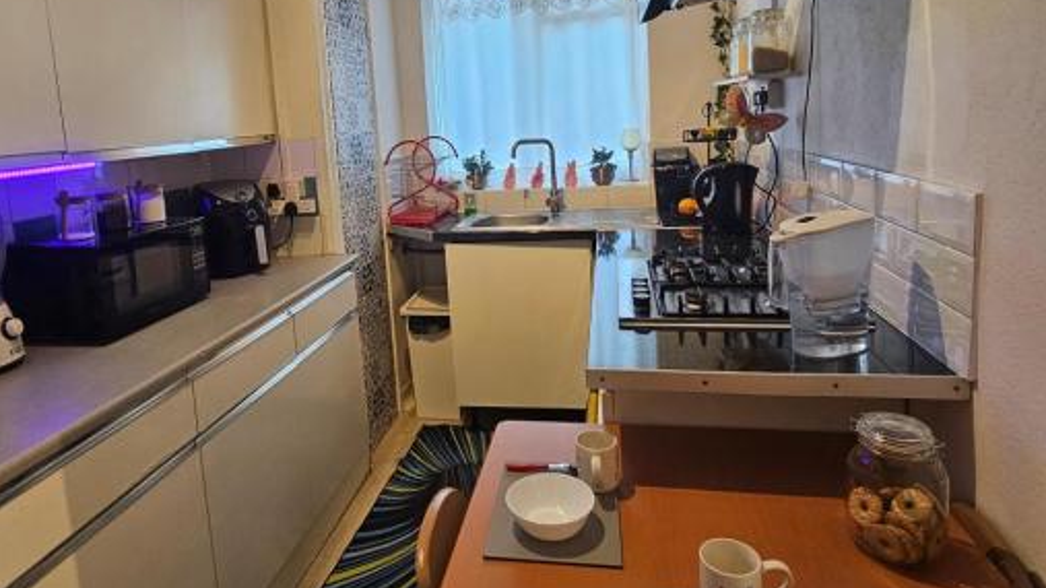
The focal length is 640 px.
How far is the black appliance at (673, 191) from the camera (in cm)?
262.9
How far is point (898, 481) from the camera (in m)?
0.929
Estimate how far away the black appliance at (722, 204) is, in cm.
206.2
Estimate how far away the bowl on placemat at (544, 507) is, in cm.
105.7
